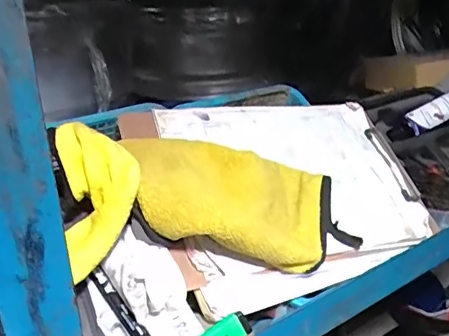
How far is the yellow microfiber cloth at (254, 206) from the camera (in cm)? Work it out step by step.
Endpoints: (141, 178), (362, 239)
Actual span ~ 23.2 cm
Span in the image = sqrt((362 - 141)**2 + (239 - 178)**2) = 229 px
Focal length ~ 470 px
Distance = focal length * actual span / span in the image = 470 * 23.2 / 229 = 47.6 cm
